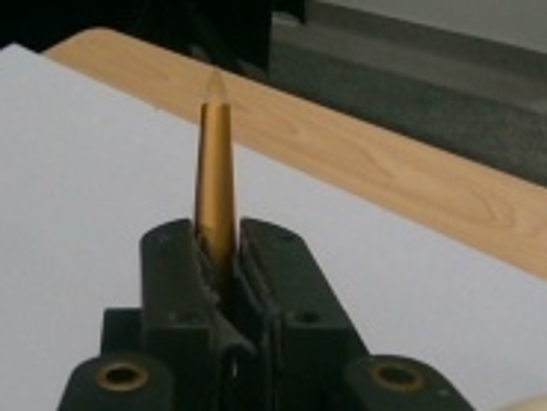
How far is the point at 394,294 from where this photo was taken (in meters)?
0.360

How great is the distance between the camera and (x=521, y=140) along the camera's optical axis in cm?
154.3

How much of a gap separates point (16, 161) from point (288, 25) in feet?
5.352

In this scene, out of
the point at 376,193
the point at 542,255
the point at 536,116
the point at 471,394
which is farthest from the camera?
the point at 536,116

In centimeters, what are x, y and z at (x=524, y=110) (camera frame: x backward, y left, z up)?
(-163.0, -56.7, 21.4)

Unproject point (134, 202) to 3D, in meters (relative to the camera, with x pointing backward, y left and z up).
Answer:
(-0.418, 0.092, 0.002)

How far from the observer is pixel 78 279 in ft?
1.197

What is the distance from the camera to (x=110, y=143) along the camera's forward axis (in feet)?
1.540

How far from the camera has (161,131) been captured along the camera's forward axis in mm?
480

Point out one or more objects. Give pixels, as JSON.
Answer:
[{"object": "pen", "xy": [214, 161]}]

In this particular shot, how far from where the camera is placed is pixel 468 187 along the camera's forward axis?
0.461m

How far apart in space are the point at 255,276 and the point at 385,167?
394mm

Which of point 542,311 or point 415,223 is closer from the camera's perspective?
point 542,311

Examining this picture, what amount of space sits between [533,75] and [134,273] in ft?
5.088

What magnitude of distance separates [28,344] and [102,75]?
32.6cm

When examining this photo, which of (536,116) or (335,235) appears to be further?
(536,116)

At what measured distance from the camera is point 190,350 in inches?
3.04

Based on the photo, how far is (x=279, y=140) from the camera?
50.5 cm
